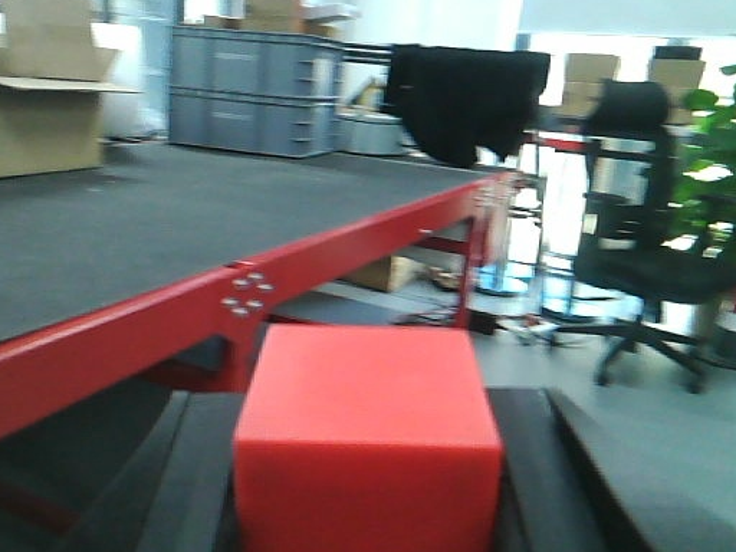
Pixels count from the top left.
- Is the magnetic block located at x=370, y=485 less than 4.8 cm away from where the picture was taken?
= no
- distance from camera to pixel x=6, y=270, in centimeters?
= 106.6
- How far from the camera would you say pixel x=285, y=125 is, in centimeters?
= 244.7
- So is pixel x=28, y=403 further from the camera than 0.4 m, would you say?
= yes
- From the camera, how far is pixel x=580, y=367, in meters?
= 2.901
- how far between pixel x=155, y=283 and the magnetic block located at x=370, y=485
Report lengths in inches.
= 40.0
